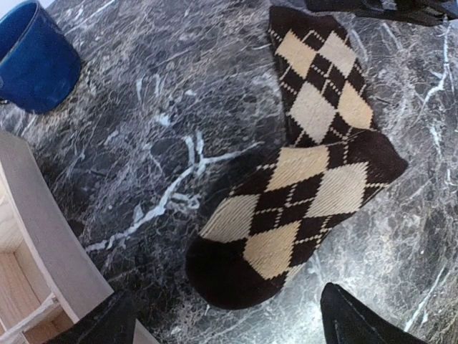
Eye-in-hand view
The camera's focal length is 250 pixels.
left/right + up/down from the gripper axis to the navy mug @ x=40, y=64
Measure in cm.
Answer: left 15.3 centimetres, up 10.5 centimetres
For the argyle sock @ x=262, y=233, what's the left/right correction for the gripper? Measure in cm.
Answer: right 2.4 centimetres
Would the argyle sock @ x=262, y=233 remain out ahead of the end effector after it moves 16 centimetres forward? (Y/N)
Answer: N
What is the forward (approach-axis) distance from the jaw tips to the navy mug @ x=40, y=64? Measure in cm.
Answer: 11.2 centimetres
